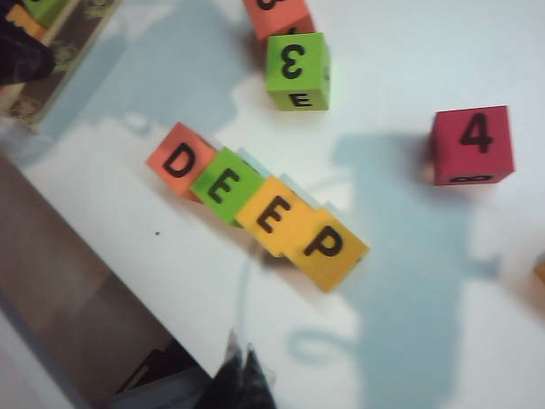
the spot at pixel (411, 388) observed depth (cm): 34.0
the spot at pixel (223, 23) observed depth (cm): 43.2
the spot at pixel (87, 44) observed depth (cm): 47.1
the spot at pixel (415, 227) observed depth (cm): 35.5
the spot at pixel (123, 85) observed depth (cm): 45.7
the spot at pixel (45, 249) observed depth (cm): 140.0
